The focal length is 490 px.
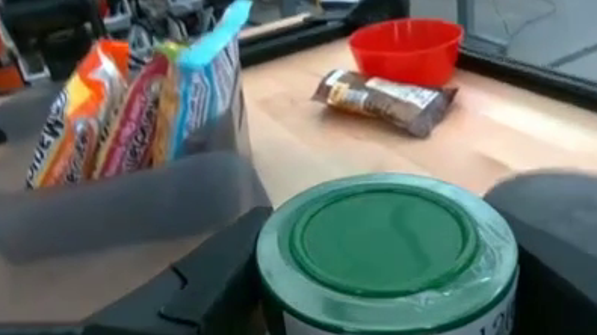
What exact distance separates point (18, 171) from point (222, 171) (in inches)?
7.79

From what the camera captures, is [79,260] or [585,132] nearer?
[79,260]

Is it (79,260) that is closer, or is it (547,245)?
(547,245)

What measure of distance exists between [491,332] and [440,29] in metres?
0.50

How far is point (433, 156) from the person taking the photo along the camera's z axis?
0.38 meters

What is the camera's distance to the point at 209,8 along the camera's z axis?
2171mm

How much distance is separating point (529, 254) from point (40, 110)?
41.6 centimetres

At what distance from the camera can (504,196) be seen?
13.3cm

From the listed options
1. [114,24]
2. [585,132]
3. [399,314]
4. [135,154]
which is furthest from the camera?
[114,24]

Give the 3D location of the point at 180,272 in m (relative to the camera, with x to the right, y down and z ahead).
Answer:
(-0.017, 0.015, 0.074)

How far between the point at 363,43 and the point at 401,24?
0.05m

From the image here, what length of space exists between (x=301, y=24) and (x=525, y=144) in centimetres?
42.2

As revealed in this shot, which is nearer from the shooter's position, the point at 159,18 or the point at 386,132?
the point at 386,132

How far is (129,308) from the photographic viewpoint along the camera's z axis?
63 millimetres

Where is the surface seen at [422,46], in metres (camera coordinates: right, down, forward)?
(0.140, -0.138, 0.540)

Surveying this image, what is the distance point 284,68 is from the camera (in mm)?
609

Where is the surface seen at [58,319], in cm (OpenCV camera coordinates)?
(-13.5, 8.5, 28.5)

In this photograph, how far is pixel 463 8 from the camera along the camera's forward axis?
2994 mm

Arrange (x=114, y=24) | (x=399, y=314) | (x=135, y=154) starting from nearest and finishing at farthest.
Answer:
1. (x=399, y=314)
2. (x=135, y=154)
3. (x=114, y=24)

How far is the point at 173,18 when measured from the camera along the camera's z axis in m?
2.14

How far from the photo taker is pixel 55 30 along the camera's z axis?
1.710ft

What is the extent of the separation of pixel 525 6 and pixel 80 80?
387.1cm

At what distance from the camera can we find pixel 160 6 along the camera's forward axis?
213.1 cm
